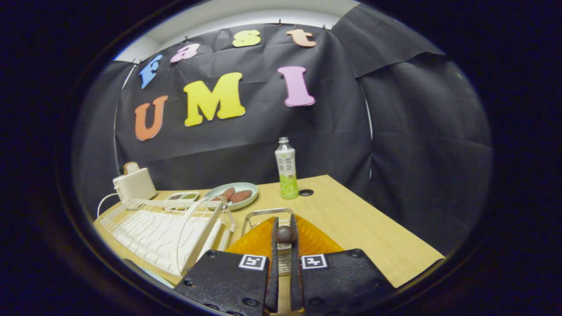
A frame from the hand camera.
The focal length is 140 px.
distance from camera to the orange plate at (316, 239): 94 millimetres
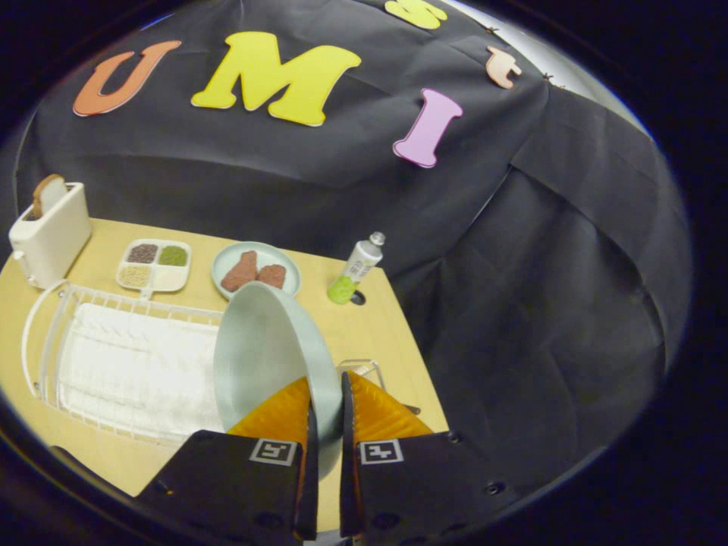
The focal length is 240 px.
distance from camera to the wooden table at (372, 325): 585 millimetres
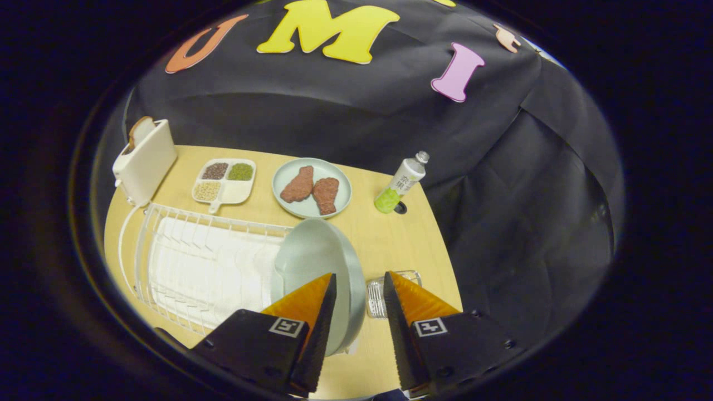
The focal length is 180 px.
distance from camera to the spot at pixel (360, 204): 496 millimetres
